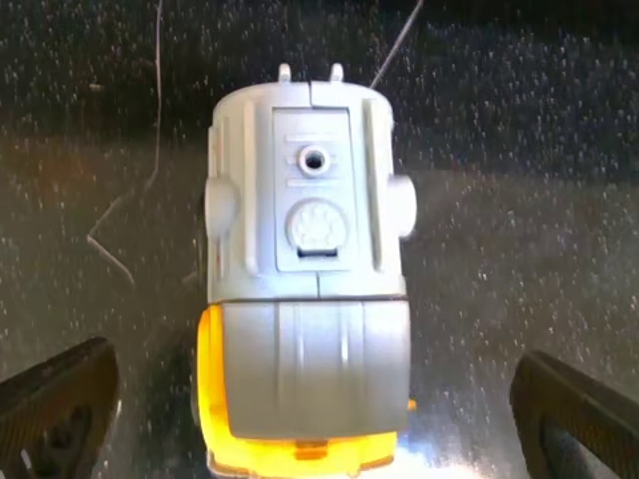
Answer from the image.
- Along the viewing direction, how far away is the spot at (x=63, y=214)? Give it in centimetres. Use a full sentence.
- From the viewpoint of this photo, the spot at (x=63, y=214) is 15.1 centimetres away.
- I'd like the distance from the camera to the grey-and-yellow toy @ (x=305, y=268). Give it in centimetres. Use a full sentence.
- The picture puts the grey-and-yellow toy @ (x=305, y=268) at a depth of 9.0 centimetres.
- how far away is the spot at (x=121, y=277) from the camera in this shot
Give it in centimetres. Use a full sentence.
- The spot at (x=121, y=277) is at a depth of 15.0 centimetres.
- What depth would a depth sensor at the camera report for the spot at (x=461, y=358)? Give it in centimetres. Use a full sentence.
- The camera depth at the spot at (x=461, y=358) is 16.3 centimetres.
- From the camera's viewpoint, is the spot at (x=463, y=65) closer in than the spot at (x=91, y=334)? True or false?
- false
